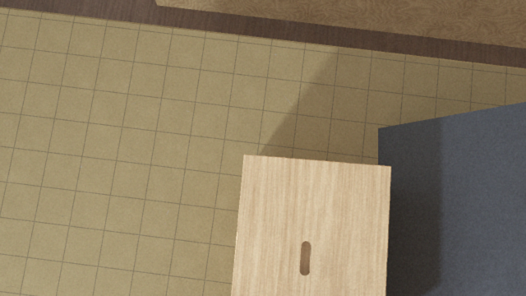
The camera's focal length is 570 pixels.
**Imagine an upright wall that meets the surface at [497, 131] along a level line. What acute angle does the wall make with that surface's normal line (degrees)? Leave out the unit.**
50

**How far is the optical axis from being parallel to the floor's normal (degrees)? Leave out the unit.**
11

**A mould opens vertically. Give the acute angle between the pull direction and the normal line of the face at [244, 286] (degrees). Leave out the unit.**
0

